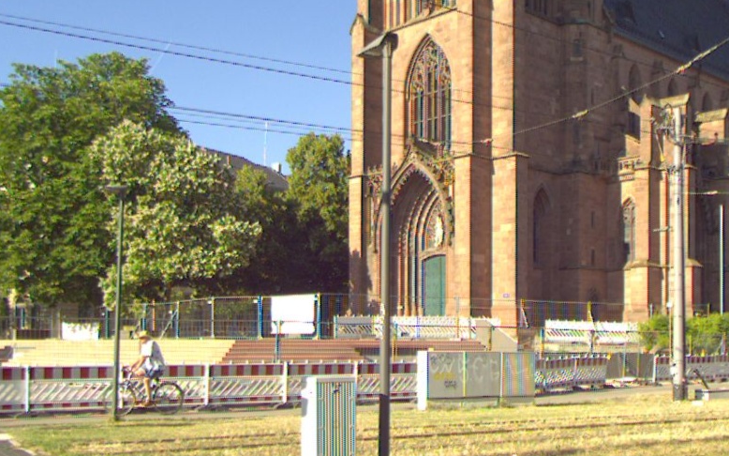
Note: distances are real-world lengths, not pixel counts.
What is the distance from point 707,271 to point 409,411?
4453 centimetres

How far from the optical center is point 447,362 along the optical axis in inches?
874

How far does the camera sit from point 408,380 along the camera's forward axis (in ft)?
81.8

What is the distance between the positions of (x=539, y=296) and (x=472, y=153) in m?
10.0

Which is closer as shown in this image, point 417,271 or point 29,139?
point 29,139

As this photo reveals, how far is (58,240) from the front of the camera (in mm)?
54296

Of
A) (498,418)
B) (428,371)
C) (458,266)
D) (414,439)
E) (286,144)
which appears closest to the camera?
(414,439)

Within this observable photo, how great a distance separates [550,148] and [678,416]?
132ft

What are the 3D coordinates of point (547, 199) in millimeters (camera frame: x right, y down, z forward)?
(11363, -1625, 57698)

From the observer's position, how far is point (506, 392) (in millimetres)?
23200

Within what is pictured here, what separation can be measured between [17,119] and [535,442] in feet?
157

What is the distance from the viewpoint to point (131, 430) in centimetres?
1645

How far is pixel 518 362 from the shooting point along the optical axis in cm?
2334

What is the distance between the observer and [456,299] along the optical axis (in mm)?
51898

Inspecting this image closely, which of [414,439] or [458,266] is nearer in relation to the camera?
[414,439]

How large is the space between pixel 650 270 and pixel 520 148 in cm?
1061

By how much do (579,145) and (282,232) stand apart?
27.2 m

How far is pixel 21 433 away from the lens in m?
15.6

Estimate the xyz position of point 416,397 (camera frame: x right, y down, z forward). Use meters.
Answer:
(1.26, 3.91, 21.90)

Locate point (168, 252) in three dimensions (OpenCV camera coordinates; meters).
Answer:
(-10.66, 1.31, 50.36)

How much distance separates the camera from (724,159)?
64630 millimetres

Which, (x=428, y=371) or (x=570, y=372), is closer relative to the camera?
(x=428, y=371)

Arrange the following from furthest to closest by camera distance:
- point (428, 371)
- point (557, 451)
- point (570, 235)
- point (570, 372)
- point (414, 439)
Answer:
point (570, 235), point (570, 372), point (428, 371), point (414, 439), point (557, 451)
